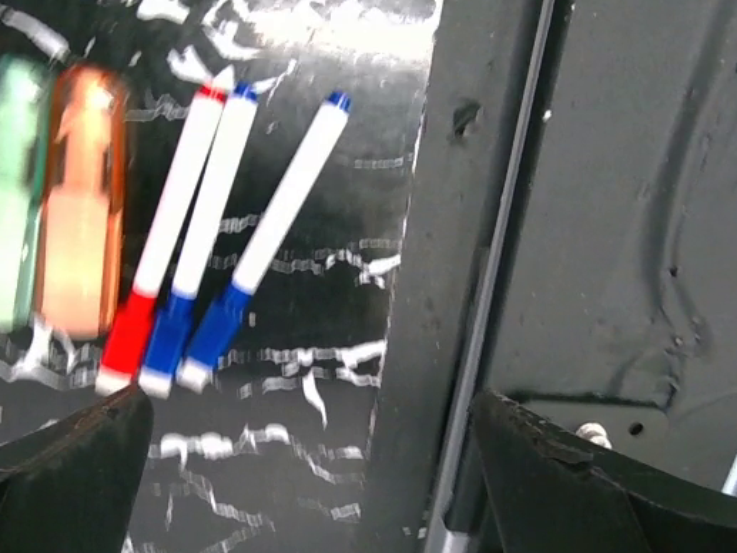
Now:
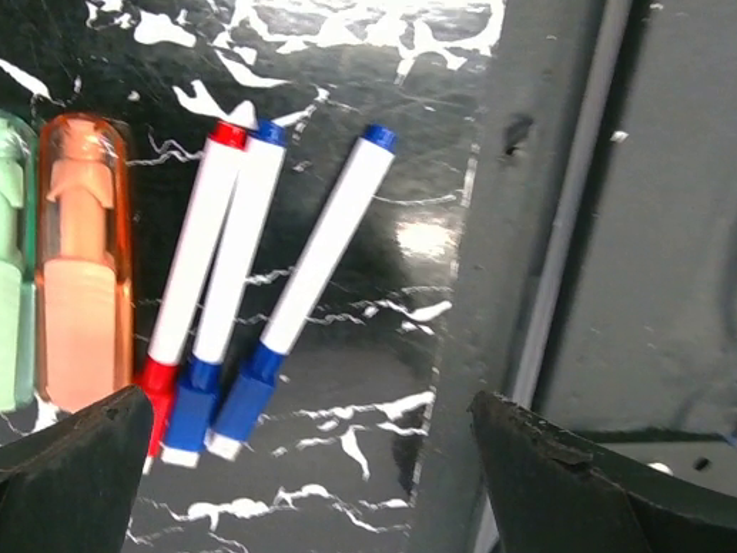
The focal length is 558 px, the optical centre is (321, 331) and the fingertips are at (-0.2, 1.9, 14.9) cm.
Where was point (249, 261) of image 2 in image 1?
[225, 204]
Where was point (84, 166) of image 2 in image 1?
[89, 113]
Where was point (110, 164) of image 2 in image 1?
[111, 112]
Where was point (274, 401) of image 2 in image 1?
[242, 337]
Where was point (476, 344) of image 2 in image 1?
[430, 307]
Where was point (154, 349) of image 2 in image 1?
[139, 279]
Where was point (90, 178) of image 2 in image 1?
[93, 124]
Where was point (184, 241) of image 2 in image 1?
[169, 181]
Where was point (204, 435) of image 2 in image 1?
[177, 365]
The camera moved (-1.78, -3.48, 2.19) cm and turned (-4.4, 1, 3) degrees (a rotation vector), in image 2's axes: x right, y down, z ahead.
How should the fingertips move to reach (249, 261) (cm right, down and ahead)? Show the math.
Same point in image 1: (225, 204)
Lens distortion: small
With the camera's turn undone = (225, 204) rotated by (4.4, -1, -3) degrees = (205, 163)
Parallax in y = 163 - 261 = -98 px
Pixels from centre = 163 - 331 = -168 px
Depth = (focal length * move down - pixels from centre * move ahead) / parallax = (558 * (-3.48) - (-168) * 2.19) / (-98) = (-1941.84 - (-367.92)) / (-98) = -1573.92 / (-98) = 16.1 cm
Right of the camera = (x - centre x) * depth / focal length = (249 - 321) * 16.1 / 558 = -2.1 cm
Down from the camera = (y - centre y) * depth / focal length = (261 - 331) * 16.1 / 558 = -2.0 cm
Offset = (right, down, depth) - fingertips = (-2.1, -2.0, 16.1) - (-0.2, 1.9, 14.9) = (-1.9, -3.9, 1.2) cm
Would the fingertips close on that exact spot? no
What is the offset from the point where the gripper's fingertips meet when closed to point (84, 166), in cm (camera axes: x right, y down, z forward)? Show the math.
Same point in image 1: (89, 113)
Lens distortion: small
With the camera's turn undone = (89, 113) rotated by (4.4, -1, -3) degrees = (57, 73)
Parallax in y = 73 - 166 = -93 px
Pixels from centre = 73 - 331 = -258 px
Depth = (focal length * move down - pixels from centre * move ahead) / parallax = (558 * (-3.48) - (-258) * 2.19) / (-93) = (-1941.84 - (-565.02)) / (-93) = -1376.82 / (-93) = 14.8 cm
Right of the camera = (x - centre x) * depth / focal length = (84 - 321) * 14.8 / 558 = -6.3 cm
Down from the camera = (y - centre y) * depth / focal length = (166 - 331) * 14.8 / 558 = -4.4 cm
Offset = (right, down, depth) - fingertips = (-6.3, -4.4, 14.8) - (-0.2, 1.9, 14.9) = (-6.1, -6.3, -0.1) cm
Would the fingertips close on that exact spot? no
